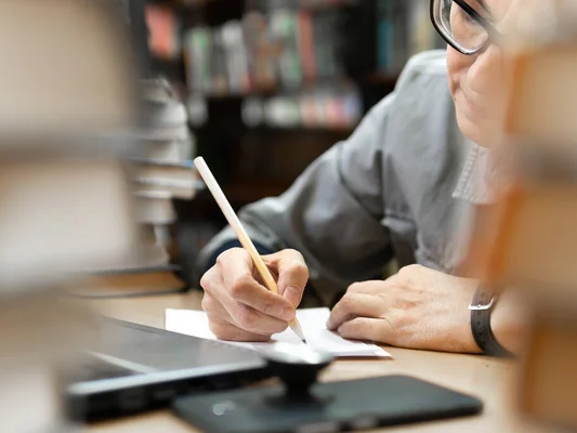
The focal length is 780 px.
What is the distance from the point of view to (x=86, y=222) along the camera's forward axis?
0.34m

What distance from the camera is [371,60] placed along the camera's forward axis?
315 centimetres

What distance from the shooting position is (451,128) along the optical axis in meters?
1.37

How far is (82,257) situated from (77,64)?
0.28 feet

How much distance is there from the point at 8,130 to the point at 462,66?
86cm

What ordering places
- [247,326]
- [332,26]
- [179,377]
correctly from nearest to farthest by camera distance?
[179,377] → [247,326] → [332,26]

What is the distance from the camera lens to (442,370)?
74cm

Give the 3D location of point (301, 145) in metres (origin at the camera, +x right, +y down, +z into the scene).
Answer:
(0.06, -0.33, 3.60)

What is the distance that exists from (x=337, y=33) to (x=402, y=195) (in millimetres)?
1980

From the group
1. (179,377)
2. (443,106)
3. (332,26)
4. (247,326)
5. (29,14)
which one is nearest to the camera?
(29,14)

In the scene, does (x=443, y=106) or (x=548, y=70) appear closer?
(x=548, y=70)

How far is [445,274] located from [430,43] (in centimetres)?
202

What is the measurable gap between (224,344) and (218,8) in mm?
3373

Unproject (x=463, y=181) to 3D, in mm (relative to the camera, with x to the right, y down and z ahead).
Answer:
(292, -58, 1290)

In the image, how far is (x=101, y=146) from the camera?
34 cm

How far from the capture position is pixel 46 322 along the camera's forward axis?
0.36 metres

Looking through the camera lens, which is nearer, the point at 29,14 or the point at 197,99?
the point at 29,14

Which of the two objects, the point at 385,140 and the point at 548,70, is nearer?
the point at 548,70

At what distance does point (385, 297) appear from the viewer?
932 millimetres

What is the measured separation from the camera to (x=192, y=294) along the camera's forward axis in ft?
4.03

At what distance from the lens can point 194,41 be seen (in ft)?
12.2

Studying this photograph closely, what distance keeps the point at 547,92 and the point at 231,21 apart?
357 centimetres

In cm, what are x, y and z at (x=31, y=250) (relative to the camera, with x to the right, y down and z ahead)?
(-11, 1, 34)
